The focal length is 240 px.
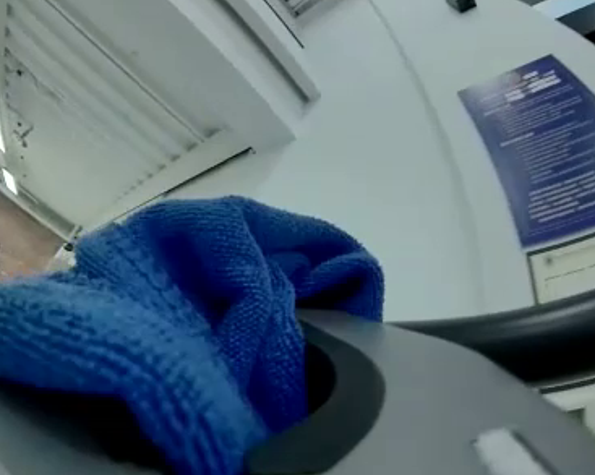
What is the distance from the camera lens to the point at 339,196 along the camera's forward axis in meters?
0.686

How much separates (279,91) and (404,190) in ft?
2.415

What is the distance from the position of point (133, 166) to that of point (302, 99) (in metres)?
1.669

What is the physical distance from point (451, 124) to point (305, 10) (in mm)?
2739

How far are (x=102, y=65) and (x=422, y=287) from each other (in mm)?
1810

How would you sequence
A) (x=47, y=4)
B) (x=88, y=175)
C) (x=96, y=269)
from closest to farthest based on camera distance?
(x=96, y=269) → (x=47, y=4) → (x=88, y=175)

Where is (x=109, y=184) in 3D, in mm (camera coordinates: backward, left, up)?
(-2182, 2078, 508)

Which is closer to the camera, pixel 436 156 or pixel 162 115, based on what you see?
pixel 436 156

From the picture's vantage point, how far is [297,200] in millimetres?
794

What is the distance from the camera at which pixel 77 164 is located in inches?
76.73

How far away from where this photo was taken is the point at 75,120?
53.29 inches

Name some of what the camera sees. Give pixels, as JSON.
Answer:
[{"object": "cloth", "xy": [180, 323]}]

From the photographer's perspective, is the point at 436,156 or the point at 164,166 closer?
the point at 436,156

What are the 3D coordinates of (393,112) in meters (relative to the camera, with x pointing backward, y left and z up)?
(-0.699, -0.315, 0.371)

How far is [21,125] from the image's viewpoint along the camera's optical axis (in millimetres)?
1151

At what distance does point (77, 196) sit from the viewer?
2725 mm

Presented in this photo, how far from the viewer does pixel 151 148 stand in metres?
1.566

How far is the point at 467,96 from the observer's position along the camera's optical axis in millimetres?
535
